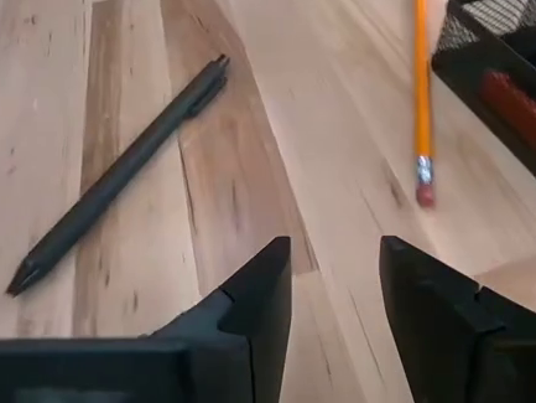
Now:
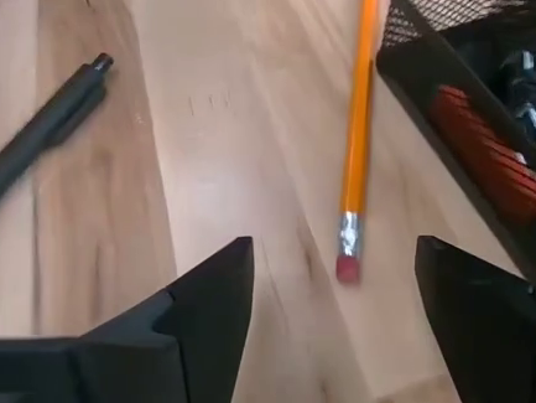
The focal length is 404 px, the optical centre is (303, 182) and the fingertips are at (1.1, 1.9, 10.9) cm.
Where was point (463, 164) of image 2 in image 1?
[505, 125]
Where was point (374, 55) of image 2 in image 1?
[429, 57]
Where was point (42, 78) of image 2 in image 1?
[174, 74]
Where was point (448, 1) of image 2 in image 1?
[484, 15]
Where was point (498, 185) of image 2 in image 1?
[531, 131]
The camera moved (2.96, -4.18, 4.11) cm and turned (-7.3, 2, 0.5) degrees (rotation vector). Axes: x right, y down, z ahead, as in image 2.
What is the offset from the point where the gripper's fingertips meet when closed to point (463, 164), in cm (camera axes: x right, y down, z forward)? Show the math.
Match in image 1: (505, 125)
Lens distortion: small
Corrected for the turn = (505, 125) rotated by (7.3, -2, -0.5) degrees = (492, 71)
Shift in y = 71 - 164 = -93 px
Pixels from centre = 71 - 182 = -111 px
Depth = (focal length * move down - pixels from centre * move ahead) / shift = (404 * (-4.18) - (-111) * 4.11) / (-93) = (-1688.72 - (-456.21)) / (-93) = -1232.51 / (-93) = 13.3 cm
Right of the camera = (x - centre x) * depth / focal length = (463 - 303) * 13.3 / 404 = 5.3 cm
Down from the camera = (y - centre y) * depth / focal length = (164 - 182) * 13.3 / 404 = -0.6 cm
Offset = (right, down, depth) - fingertips = (5.3, -0.6, 13.3) - (1.1, 1.9, 10.9) = (4.2, -2.5, 2.4) cm
Between the fingers? no
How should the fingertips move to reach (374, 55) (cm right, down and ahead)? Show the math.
Match in image 1: (429, 57)
Lens distortion: small
Corrected for the turn = (429, 57) rotated by (7.3, -2, -0.5) degrees = (418, -1)
Shift in y = -1 - 55 = -56 px
Pixels from centre = -1 - 182 = -183 px
Depth = (focal length * move down - pixels from centre * move ahead) / shift = (404 * (-4.18) - (-183) * 4.11) / (-56) = (-1688.72 - (-752.13)) / (-56) = -936.59 / (-56) = 16.7 cm
Right of the camera = (x - centre x) * depth / focal length = (374 - 303) * 16.7 / 404 = 2.9 cm
Down from the camera = (y - centre y) * depth / focal length = (55 - 182) * 16.7 / 404 = -5.2 cm
Offset = (right, down, depth) - fingertips = (2.9, -5.2, 16.7) - (1.1, 1.9, 10.9) = (1.8, -7.1, 5.8) cm
Between the fingers? no
